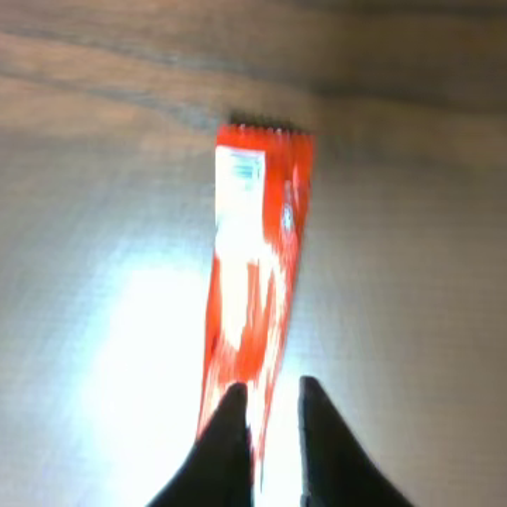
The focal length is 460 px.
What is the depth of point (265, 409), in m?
0.175
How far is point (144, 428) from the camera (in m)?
0.184
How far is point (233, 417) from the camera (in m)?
0.076
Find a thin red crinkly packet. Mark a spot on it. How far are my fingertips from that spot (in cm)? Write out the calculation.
Where the fingertips would meet: at (262, 419), depth: about 9.5 cm
Thin red crinkly packet: at (262, 155), depth: about 14.6 cm
Ahead = object depth - fingertip depth = 14.6 - 9.5 = 5.1 cm
Right of the fingertips: about 0.0 cm
Down from the fingertips: about -6.6 cm
Total distance = sqrt(ahead^2 + right^2 + down^2) = sqrt(5.1^2 + 0.0^2 + (-6.6)^2) = 8.3 cm
